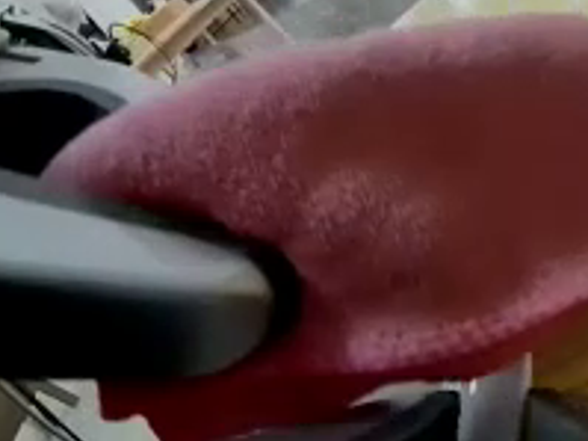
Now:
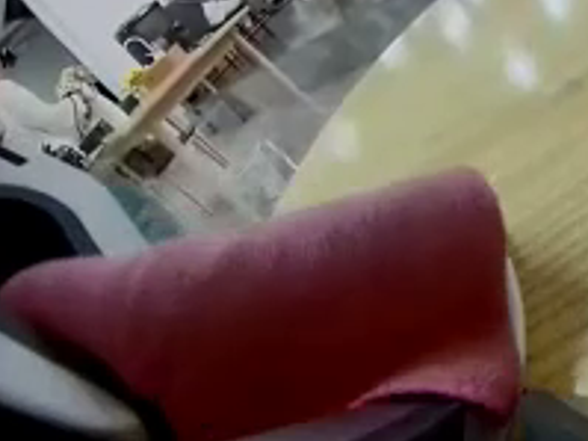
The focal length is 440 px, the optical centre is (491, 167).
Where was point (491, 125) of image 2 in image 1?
hidden
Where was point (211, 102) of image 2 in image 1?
[210, 54]
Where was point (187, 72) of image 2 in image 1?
[188, 22]
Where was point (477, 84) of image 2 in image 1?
hidden
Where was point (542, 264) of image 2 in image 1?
hidden
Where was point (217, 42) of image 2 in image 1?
out of view
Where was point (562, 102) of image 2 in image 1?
hidden
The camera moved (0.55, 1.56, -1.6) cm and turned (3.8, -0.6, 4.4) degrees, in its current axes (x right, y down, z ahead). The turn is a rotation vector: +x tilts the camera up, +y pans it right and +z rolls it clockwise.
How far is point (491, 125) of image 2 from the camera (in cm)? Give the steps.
Same point in image 1: hidden, so can't triangulate
Estimated depth ≈ 20.0 cm
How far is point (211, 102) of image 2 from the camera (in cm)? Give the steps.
Same point in image 1: (210, 54)
Lens distortion: too large to triangulate
Estimated depth ≈ 320.5 cm
